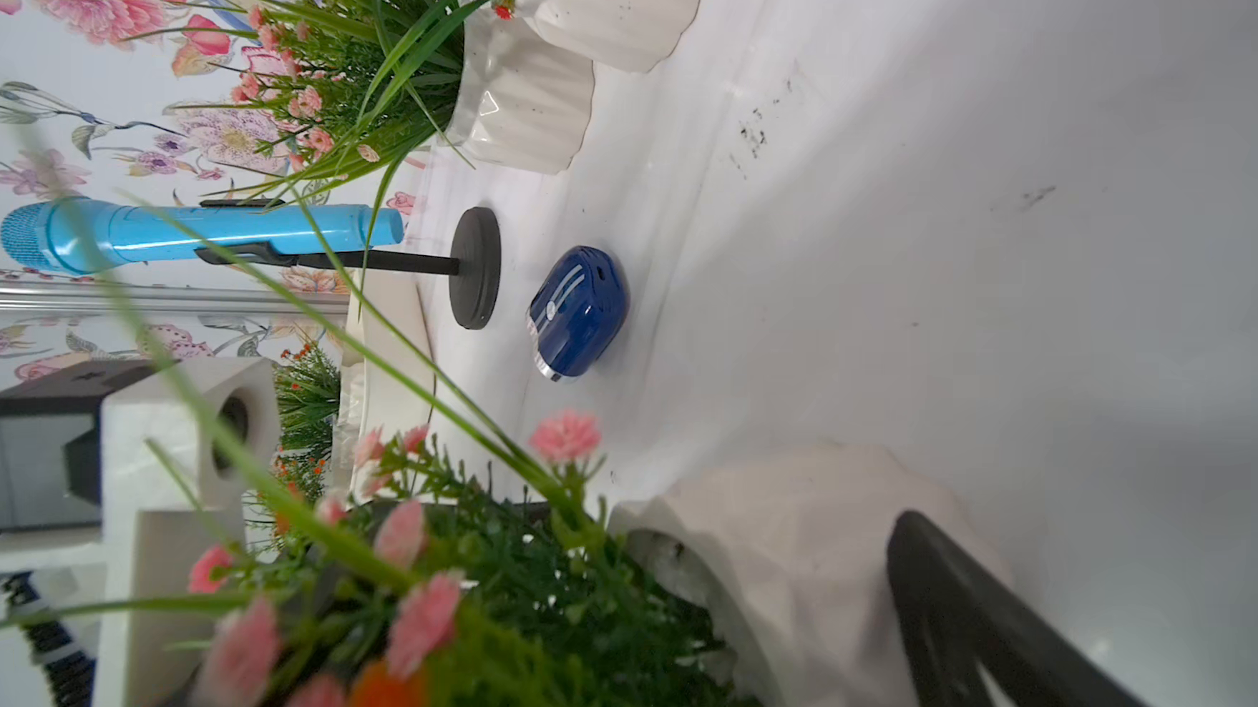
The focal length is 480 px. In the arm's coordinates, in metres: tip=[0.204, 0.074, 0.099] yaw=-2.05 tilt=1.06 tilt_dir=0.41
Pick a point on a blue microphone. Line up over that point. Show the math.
Blue microphone: pixel (133, 236)
Where the gripper would land: (884, 482)
Offset right in the picture ≈ -0.354 m
Offset up in the picture ≈ 0.101 m
Picture right, in the arm's axes = (cos(yaw), sin(yaw)) = (cos(-2.05), sin(-2.05)) = (-0.461, -0.887)
Picture up, in the arm's axes = (-sin(yaw), cos(yaw)) = (0.887, -0.461)
Move = offset right · picture right + offset up · picture up = -0.354 · (-0.461, -0.887) + 0.101 · (0.887, -0.461) = (0.253, 0.267) m
Target = tip + move = (0.204, 0.074) + (0.253, 0.267) = (0.457, 0.341) m
Distance to move = √(0.253² + 0.267²) = 0.368 m
Lined up already (within 0.02 m)? 0.368 ≥ 0.02, so no
